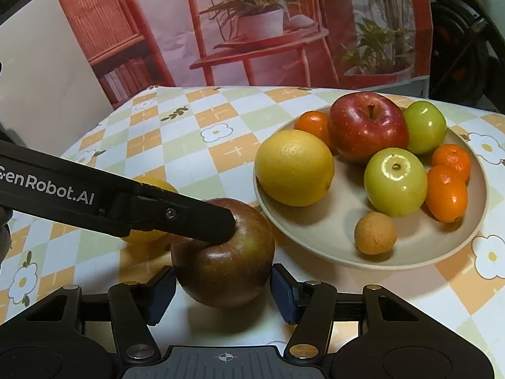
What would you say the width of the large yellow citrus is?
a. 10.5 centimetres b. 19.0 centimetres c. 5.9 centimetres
c
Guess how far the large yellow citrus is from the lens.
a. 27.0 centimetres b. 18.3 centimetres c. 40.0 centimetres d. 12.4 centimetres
b
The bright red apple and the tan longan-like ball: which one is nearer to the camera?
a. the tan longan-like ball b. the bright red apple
a
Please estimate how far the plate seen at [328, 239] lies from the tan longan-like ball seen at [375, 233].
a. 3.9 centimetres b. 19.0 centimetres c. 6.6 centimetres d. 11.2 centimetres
a
